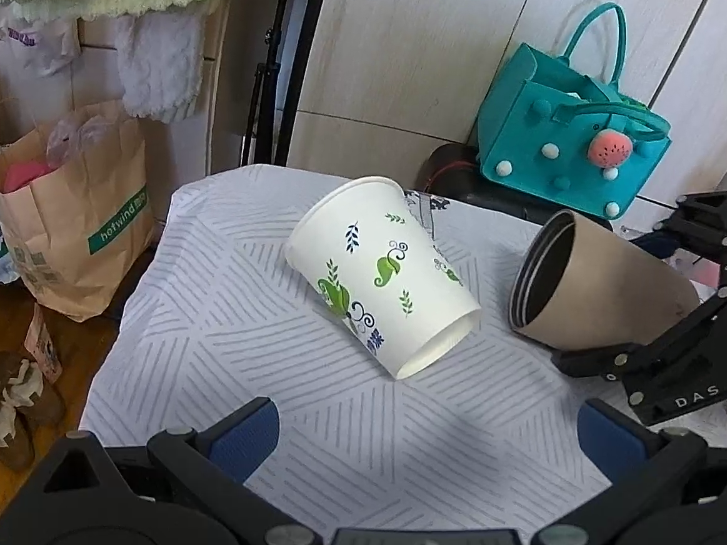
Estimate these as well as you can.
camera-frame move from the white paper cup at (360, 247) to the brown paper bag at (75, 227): 22.4 in to the left, 3.7 in up and 16.7 in forward
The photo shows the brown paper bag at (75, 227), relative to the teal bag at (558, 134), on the left.
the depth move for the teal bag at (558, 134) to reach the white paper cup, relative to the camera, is closer
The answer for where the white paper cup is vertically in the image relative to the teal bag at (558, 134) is down.
